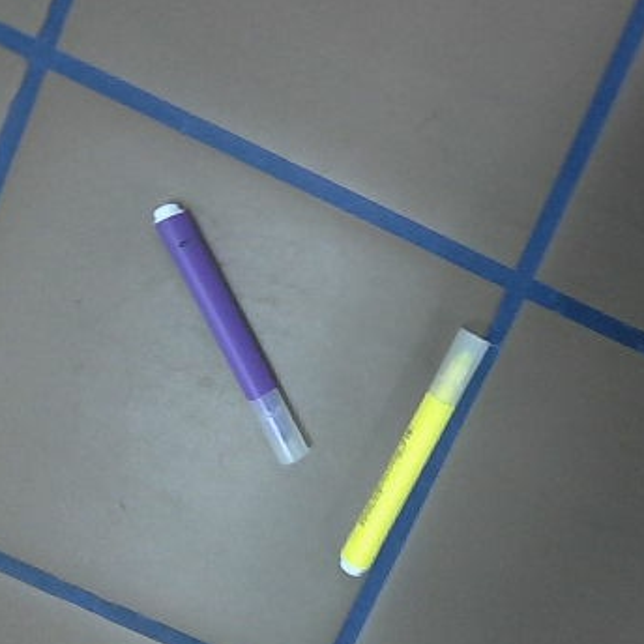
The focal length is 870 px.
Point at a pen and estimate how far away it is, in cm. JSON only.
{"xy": [178, 233], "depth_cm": 39.3}
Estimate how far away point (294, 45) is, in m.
0.38
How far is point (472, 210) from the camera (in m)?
0.40
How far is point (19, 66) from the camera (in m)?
0.38
